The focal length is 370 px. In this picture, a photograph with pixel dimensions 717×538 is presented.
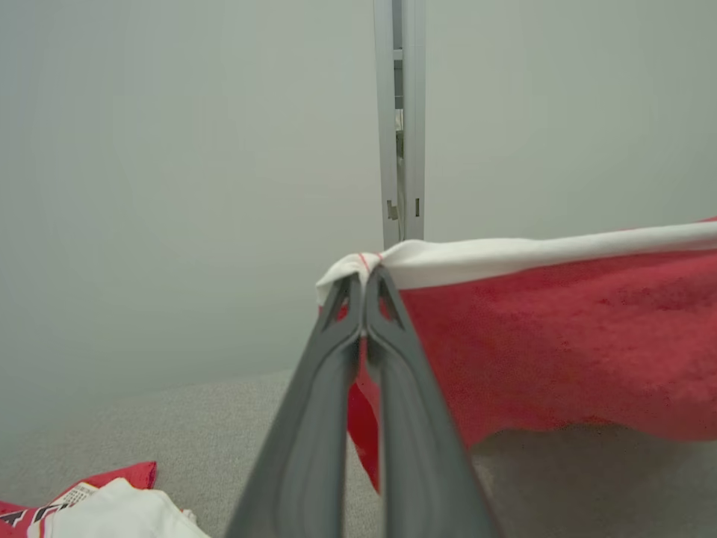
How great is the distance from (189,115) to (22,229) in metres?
0.315

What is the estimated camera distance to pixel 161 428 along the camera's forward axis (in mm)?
353

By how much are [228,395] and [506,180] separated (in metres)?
0.607

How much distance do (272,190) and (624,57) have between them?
0.708 m

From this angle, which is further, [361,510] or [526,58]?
[526,58]

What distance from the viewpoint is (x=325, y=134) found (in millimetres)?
596

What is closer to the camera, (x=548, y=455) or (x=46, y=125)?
(x=548, y=455)

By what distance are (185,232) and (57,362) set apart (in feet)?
1.071

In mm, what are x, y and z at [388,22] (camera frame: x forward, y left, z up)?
(558, -47, 391)

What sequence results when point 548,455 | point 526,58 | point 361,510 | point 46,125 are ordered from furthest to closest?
point 526,58 > point 46,125 > point 548,455 > point 361,510

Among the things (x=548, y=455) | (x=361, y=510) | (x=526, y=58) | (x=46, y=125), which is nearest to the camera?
(x=361, y=510)

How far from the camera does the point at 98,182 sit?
1.774 feet

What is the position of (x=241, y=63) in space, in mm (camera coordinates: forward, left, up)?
(533, 176, 312)

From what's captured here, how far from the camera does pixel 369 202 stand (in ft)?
2.138

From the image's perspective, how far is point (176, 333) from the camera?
0.646 m

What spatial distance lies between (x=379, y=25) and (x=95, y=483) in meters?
0.666

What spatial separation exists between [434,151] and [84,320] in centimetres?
67.5

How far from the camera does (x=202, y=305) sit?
2.103 feet

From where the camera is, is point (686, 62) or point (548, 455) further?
point (686, 62)

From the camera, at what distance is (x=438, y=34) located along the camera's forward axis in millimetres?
582

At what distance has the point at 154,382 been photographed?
0.667 meters

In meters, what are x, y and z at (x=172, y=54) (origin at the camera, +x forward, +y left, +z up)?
(0.509, 0.271, 0.315)

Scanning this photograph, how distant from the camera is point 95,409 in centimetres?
39.5
